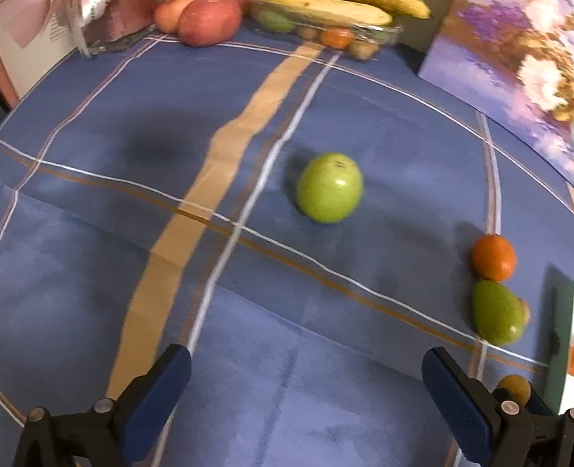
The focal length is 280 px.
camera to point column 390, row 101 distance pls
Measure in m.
I'd say 0.246 m.
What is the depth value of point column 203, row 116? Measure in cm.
21.3 cm.
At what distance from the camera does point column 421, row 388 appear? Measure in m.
About 0.141 m from the camera.
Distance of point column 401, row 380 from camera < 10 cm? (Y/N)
N.
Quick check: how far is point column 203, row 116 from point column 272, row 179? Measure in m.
Close to 0.089 m.
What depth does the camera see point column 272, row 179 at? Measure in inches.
It's roughly 7.5 in from the lens.
